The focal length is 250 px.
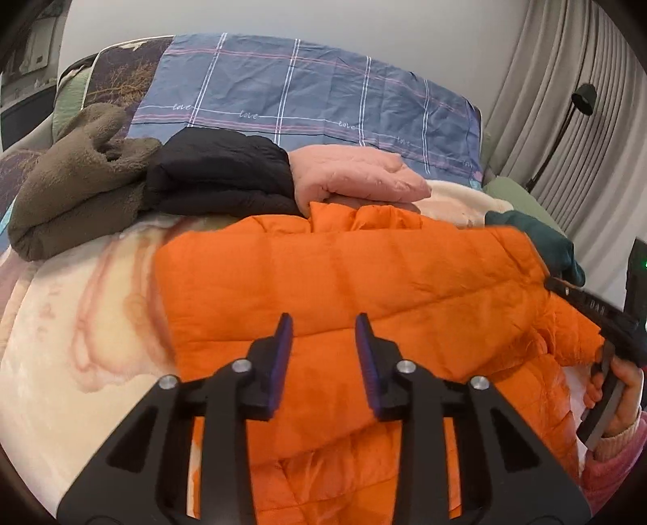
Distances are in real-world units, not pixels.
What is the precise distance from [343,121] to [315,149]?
52.5 cm

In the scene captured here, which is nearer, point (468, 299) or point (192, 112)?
point (468, 299)

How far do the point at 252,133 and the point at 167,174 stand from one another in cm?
61.4

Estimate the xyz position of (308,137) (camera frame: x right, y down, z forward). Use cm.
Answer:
(-5.5, -41.3, 78.5)

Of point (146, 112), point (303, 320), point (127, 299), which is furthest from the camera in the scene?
point (146, 112)

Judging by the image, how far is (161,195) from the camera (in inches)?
8.96

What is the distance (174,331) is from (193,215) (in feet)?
0.600

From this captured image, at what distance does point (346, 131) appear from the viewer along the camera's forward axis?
2.690ft

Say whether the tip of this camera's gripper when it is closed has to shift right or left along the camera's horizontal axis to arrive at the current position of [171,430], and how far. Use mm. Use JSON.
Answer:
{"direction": "left", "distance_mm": 42}

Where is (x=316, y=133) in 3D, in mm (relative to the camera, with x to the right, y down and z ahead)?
(-27, -432, 791)

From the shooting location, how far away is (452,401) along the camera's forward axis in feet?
0.206

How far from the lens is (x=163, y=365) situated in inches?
5.80

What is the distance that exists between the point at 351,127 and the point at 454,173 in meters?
0.518

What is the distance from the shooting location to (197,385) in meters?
0.069

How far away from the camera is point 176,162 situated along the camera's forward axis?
8.64 inches

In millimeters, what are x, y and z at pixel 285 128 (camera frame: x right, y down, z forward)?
(-132, -442, 766)

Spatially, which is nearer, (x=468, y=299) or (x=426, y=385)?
(x=426, y=385)

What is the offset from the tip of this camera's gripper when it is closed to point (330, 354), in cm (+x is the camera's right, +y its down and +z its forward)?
(0.4, 2.4, 0.9)

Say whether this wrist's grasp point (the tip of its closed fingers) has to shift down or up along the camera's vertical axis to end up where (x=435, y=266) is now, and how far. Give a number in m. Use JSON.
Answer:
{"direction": "up", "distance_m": 0.027}

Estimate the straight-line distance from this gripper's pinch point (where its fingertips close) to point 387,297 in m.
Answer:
0.059

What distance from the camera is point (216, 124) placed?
2.234 feet

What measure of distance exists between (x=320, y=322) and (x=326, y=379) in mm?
38

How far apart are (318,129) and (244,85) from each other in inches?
12.77

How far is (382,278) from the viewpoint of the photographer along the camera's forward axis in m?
0.176

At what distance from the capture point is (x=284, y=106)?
0.759m

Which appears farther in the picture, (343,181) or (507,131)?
(507,131)

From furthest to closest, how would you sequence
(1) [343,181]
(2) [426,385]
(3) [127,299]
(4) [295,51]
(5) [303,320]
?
(4) [295,51], (1) [343,181], (3) [127,299], (5) [303,320], (2) [426,385]
